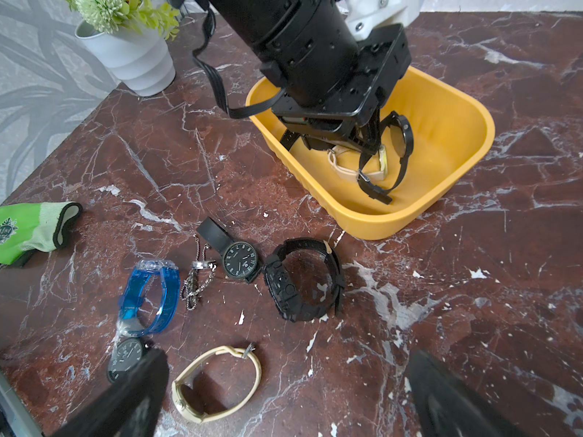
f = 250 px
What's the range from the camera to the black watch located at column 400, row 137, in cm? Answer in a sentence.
The distance between the lens and the black watch located at column 400, row 137 is 24.5 cm.
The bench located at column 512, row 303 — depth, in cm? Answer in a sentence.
In this image, the depth of the bench located at column 512, row 303 is roughly 21.0 cm.
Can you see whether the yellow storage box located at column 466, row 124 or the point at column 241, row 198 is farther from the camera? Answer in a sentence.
Between the yellow storage box located at column 466, row 124 and the point at column 241, row 198, the one lying at greater depth is the point at column 241, row 198.
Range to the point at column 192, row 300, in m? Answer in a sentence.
From where the picture was taken, the point at column 192, row 300 is about 0.268 m away.
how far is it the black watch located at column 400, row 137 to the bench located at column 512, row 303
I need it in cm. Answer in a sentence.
Taking depth into account, the black watch located at column 400, row 137 and the bench located at column 512, row 303 are 16.4 cm apart.
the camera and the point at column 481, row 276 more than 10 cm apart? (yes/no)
Yes
